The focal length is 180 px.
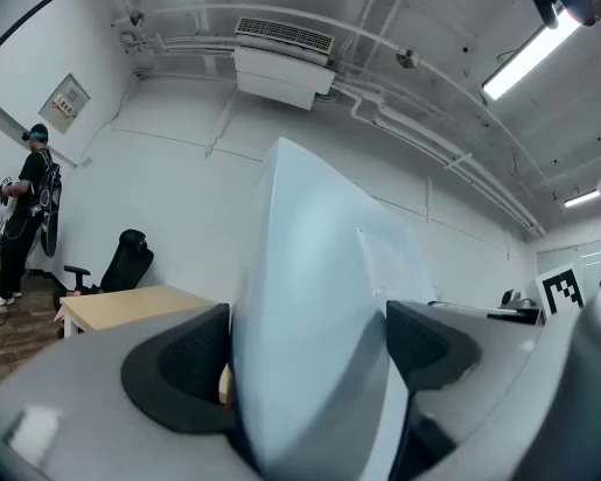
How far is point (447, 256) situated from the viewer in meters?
1.803

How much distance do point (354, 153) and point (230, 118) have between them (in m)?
1.471

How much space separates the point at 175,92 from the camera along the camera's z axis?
152.5cm

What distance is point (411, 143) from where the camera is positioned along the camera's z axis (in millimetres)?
1494

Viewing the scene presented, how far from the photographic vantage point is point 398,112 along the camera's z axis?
4.069 feet

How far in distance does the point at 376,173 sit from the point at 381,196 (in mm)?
292

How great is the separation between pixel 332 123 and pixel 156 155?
1.997 meters

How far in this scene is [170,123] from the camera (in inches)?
58.79

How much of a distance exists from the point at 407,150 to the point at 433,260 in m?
1.492

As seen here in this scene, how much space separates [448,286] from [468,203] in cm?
137.4

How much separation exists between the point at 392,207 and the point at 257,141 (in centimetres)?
162.6

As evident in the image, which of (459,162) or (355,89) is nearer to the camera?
(355,89)

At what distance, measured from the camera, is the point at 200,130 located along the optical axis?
1.539 metres

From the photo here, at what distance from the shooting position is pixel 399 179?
6.018 feet

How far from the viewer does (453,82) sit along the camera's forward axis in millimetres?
853

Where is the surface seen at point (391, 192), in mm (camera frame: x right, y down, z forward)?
(1031, -538, 1787)

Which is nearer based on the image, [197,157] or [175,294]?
[175,294]

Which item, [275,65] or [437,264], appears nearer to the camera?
[275,65]

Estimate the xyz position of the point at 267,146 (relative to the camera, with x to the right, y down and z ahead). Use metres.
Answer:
(-0.353, -0.967, 1.663)

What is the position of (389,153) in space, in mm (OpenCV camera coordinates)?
(1101, -1075, 1865)

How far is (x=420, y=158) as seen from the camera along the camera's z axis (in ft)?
6.375
